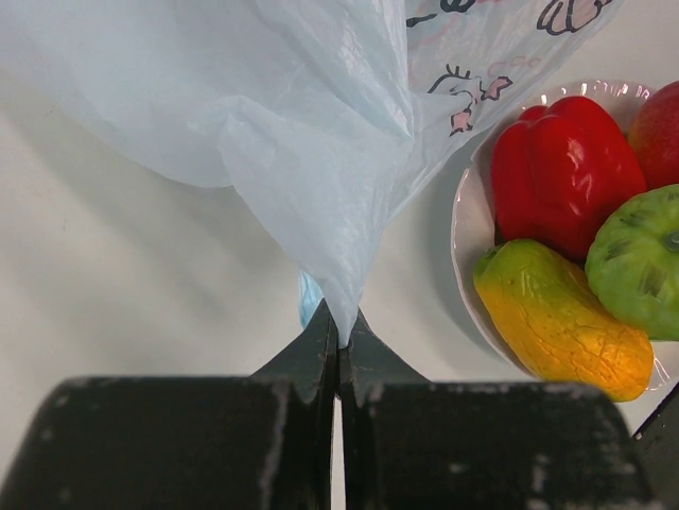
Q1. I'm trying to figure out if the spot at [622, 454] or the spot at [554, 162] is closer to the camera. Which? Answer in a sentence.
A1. Of the spot at [554, 162] and the spot at [622, 454], the one nearer the lens is the spot at [622, 454].

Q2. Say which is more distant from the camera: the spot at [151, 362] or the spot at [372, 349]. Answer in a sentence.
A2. Of the spot at [151, 362] and the spot at [372, 349], the one farther from the camera is the spot at [151, 362].

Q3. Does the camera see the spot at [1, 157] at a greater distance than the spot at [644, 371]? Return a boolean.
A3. true

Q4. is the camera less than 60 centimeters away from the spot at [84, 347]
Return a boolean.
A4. true

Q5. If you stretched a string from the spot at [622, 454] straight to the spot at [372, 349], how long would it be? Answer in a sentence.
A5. A straight line from the spot at [622, 454] to the spot at [372, 349] would be 6.7 centimeters long.

